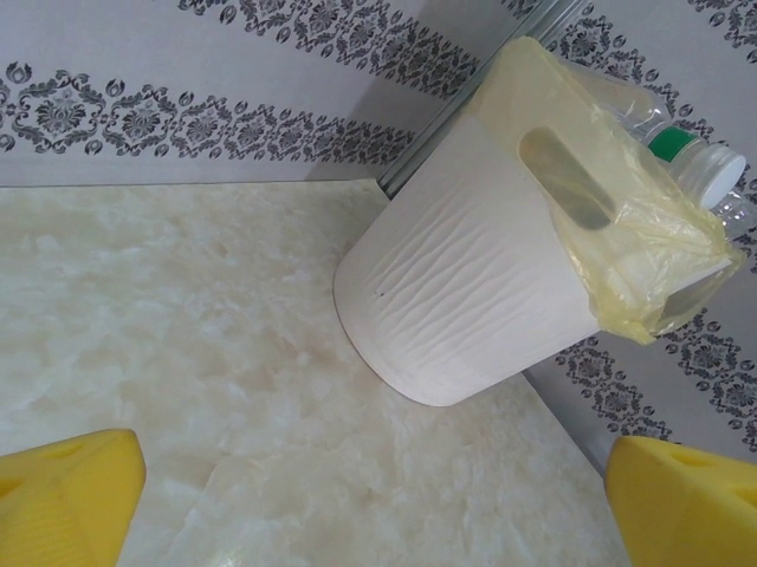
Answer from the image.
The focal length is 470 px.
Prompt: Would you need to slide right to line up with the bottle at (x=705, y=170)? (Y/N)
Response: Y

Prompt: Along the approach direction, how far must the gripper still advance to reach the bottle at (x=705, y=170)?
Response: Still 0.212 m.

